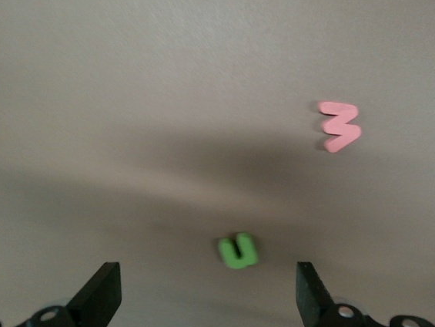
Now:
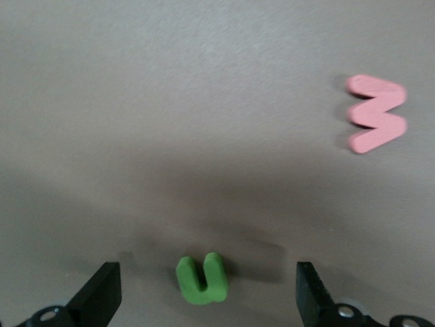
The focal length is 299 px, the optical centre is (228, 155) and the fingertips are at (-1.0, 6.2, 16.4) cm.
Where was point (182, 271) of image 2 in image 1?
[223, 248]
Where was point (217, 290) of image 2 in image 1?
[250, 257]
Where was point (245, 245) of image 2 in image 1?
[265, 224]
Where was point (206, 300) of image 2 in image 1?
[243, 264]
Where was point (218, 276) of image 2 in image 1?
[249, 248]
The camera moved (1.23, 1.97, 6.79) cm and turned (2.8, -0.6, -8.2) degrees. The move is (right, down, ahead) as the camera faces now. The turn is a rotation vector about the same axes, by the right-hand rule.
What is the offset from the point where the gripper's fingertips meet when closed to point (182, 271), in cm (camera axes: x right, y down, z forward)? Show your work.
In image 1: (223, 248)
Lens distortion: small
Corrected for the turn = (223, 248) rotated by (-2.8, 0.6, 8.2) degrees = (212, 263)
Parallax in x = 212 - 182 = 30 px
Pixels from centre = 212 - 228 = -16 px
Depth = (focal length × move right - pixels from centre × move ahead) / parallax = (299 × 1.23 - (-16) × 6.79) / 30 = (367.77 - (-108.64)) / 30 = 476.41 / 30 = 15.9 cm
Right of the camera = (x - centre x) × depth / focal length = (182 - 228) × 15.9 / 299 = -2.4 cm
Down from the camera = (y - centre y) × depth / focal length = (271 - 155) × 15.9 / 299 = 6.2 cm
From the fingertips = (right, down, depth) - fingertips = (-2.4, 6.2, 15.9) - (-1.0, 6.2, 16.4) = (-1.4, 0.0, -0.5) cm
Between the fingers? yes
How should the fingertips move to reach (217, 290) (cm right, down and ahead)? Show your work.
In image 1: (250, 257)
Lens distortion: small, but the point shifts too little to triangulate reliably
Depth by eye ≈ 15.2 cm
Right of the camera = (x - centre x) × depth / focal length = (217 - 228) × 15.2 / 299 = -0.6 cm
Down from the camera = (y - centre y) × depth / focal length = (290 - 155) × 15.2 / 299 = 6.9 cm
From the fingertips = (right, down, depth) - fingertips = (-0.6, 6.9, 15.2) - (-1.0, 6.2, 16.4) = (0.4, 0.7, -1.2) cm
Between the fingers? yes
